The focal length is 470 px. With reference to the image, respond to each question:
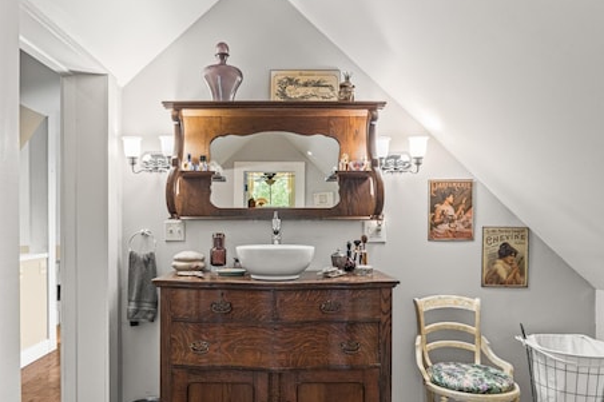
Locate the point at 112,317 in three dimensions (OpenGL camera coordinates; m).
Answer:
(-1.04, -0.64, -2.51)

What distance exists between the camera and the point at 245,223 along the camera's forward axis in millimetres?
2764

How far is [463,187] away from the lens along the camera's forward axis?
2.83 metres

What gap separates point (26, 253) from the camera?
4.32 m

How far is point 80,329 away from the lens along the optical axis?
242cm

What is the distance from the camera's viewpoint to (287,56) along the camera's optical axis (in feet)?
9.26

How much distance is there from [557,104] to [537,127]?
23cm

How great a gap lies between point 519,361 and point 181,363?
1955 millimetres

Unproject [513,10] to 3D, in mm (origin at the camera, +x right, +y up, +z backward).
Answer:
(627, 567, -1472)

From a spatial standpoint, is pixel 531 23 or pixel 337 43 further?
pixel 337 43

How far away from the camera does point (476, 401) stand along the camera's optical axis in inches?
88.5

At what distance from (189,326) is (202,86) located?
55.5 inches

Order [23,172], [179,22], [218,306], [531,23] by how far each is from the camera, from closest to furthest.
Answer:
1. [531,23]
2. [218,306]
3. [179,22]
4. [23,172]

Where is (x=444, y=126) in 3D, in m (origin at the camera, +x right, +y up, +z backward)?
(0.75, 0.40, -2.59)

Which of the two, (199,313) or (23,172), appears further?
(23,172)

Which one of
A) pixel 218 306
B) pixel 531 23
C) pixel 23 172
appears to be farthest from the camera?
pixel 23 172

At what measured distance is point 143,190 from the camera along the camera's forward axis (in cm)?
272

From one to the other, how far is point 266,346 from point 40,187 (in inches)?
137

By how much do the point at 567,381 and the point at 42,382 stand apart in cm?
351

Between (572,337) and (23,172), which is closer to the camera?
(572,337)

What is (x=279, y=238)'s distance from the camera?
273cm

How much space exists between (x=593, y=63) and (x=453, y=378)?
1.59 meters

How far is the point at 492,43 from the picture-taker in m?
1.68
